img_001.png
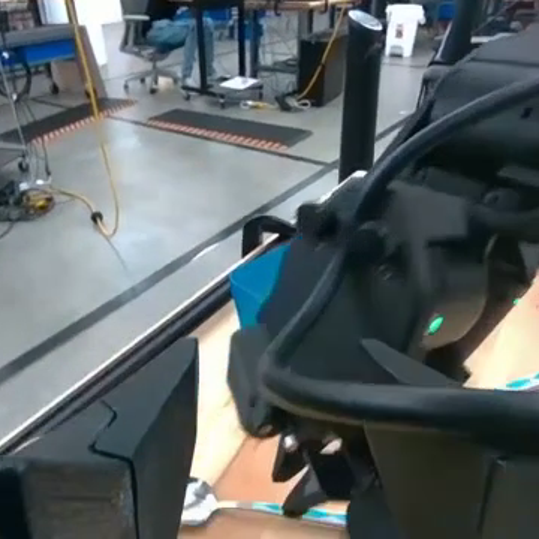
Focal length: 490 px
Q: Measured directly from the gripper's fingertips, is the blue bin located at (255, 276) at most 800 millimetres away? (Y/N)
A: Y
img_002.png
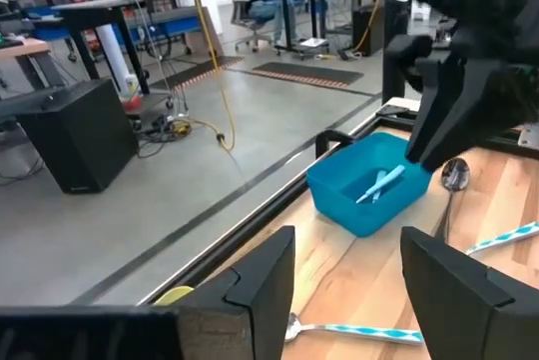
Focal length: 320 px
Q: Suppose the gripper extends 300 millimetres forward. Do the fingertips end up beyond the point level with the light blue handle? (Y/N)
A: Y
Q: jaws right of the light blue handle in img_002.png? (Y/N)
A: N
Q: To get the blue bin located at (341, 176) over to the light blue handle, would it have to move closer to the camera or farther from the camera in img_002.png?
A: closer
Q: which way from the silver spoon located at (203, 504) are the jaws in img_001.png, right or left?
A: right
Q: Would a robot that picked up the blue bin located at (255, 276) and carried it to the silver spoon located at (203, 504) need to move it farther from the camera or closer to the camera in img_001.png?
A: closer
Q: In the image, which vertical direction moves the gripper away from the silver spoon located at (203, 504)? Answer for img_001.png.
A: up
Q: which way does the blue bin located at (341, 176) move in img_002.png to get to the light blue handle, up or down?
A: down
